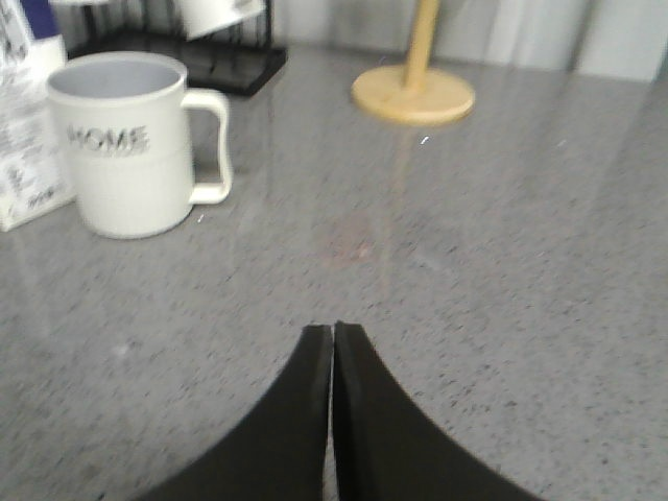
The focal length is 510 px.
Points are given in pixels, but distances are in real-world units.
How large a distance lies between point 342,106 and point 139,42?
291 millimetres

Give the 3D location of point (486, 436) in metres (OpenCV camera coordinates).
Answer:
(0.075, 0.095, 0.248)

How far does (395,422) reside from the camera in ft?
0.246

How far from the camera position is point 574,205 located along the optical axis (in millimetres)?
419

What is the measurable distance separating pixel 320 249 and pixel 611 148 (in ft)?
1.085

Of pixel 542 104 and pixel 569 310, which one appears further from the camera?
pixel 542 104

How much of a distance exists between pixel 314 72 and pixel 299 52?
0.233 ft

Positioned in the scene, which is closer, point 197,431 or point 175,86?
point 197,431

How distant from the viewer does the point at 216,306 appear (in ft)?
1.008

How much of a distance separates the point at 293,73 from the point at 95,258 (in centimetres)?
36.6

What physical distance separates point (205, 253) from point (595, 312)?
25.2cm

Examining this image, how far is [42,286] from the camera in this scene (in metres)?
0.311

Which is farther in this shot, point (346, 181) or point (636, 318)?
point (346, 181)

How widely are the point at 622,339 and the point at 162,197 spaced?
0.986 ft

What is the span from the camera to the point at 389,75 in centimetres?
60.6

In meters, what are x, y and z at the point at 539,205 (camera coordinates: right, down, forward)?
(0.168, -0.027, 0.417)

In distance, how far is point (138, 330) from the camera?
28.8 cm

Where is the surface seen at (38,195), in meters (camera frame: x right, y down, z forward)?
(-0.204, -0.030, 0.362)

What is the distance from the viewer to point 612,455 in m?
0.244

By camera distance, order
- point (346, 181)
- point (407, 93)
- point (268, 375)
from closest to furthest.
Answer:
1. point (268, 375)
2. point (346, 181)
3. point (407, 93)

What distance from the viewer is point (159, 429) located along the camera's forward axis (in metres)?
0.240

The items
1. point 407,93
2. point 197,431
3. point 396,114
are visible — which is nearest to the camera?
point 197,431

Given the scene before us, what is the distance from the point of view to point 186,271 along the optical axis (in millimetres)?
329
